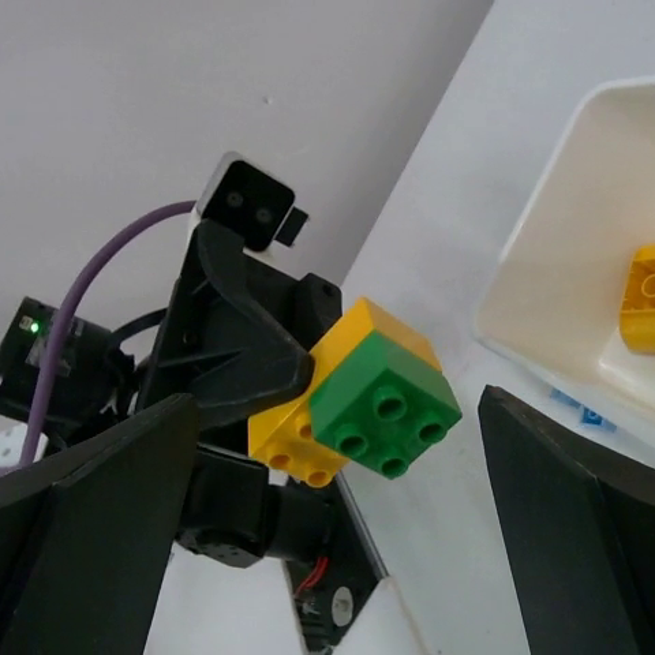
Do you know how far the fingertips are from the green lego? Measure in millimetres.
-> 13 millimeters.
